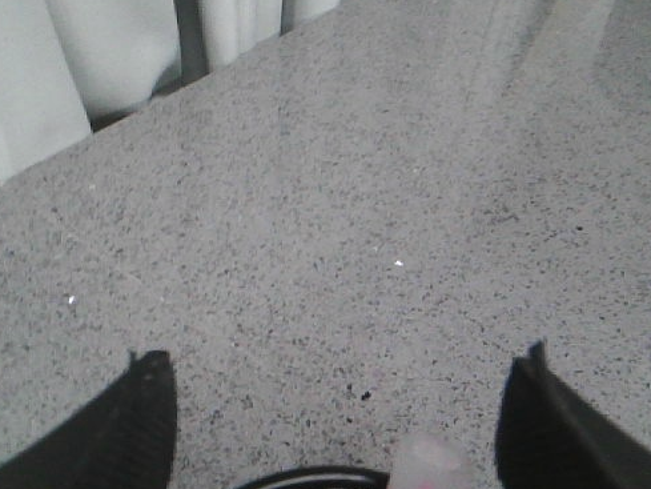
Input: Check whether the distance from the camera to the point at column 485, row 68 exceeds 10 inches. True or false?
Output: true
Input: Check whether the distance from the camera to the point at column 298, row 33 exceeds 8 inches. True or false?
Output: true
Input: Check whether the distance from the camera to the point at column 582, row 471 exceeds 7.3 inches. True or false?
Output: false
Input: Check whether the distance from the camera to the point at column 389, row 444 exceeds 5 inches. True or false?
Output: true
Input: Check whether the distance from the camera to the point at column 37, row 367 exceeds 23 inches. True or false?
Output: false
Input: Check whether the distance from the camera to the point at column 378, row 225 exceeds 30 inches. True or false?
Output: false
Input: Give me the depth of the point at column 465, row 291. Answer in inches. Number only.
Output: 12.7
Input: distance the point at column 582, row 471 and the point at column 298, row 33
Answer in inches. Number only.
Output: 17.9
